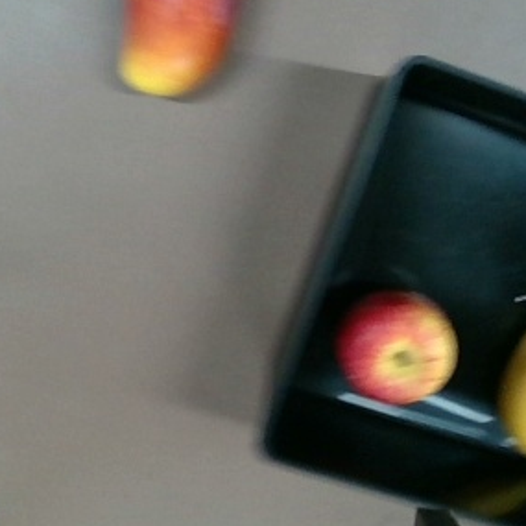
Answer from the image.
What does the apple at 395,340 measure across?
~7.5 cm
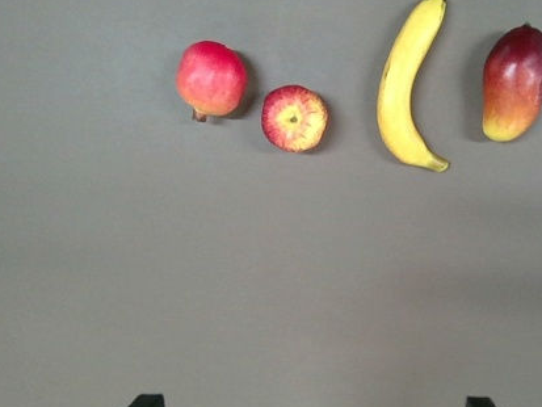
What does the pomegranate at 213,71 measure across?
~7.6 cm
